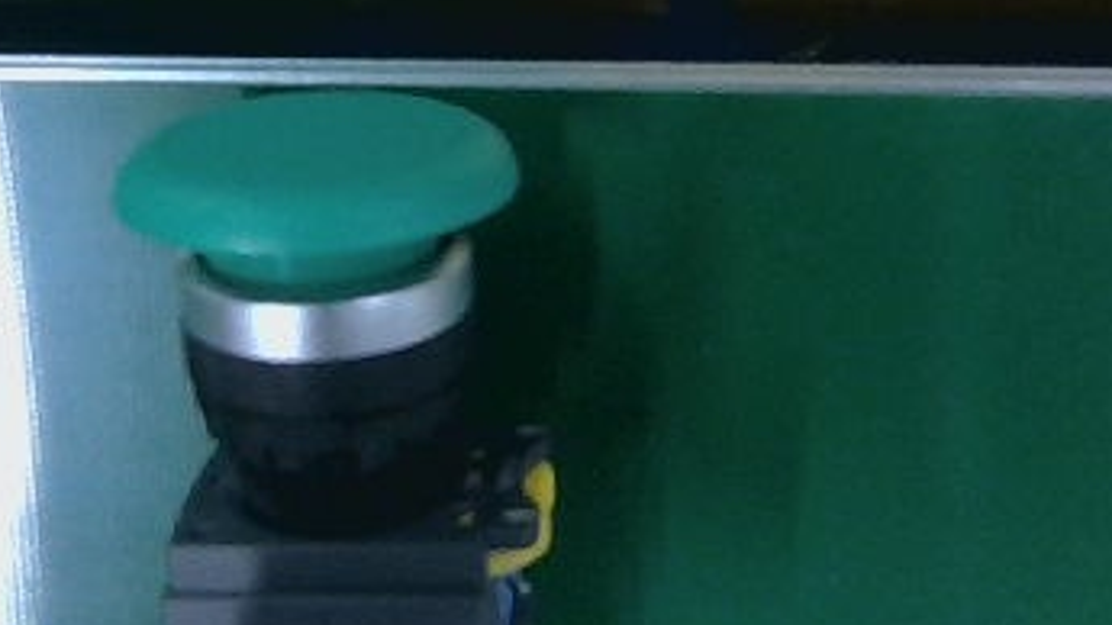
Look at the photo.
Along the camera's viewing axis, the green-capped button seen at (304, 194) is 14 cm out.
